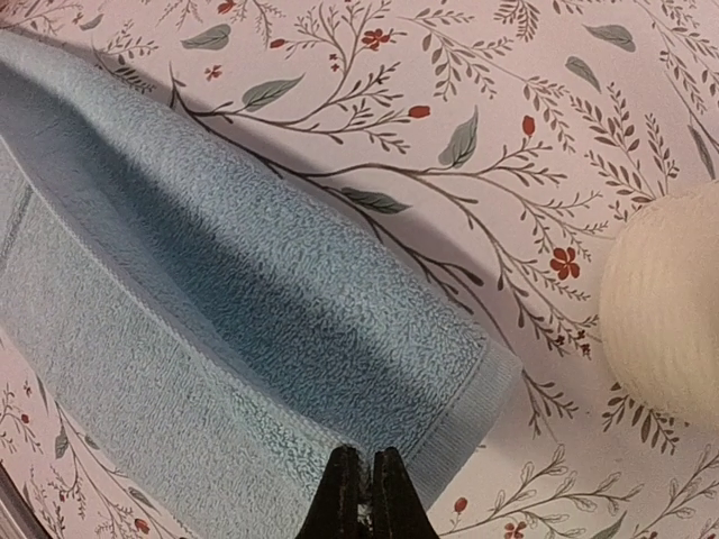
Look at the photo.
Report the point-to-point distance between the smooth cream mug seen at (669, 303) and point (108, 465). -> 27.7 cm
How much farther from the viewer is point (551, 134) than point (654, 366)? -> 4.8 cm
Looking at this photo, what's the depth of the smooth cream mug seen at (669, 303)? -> 9.2 cm
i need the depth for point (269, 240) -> 15.5 cm
